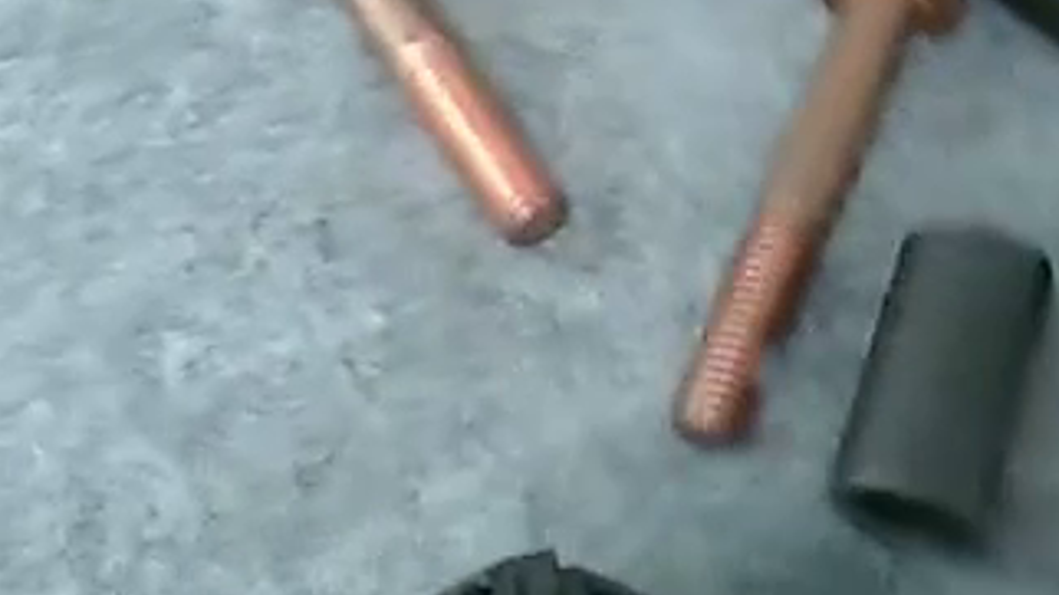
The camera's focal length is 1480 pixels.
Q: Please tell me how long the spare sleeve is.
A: approx. 36mm
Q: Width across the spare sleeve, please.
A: approx. 18mm
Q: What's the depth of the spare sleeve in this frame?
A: approx. 162mm
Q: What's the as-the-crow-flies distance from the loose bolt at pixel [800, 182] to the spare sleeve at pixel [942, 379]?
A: approx. 33mm
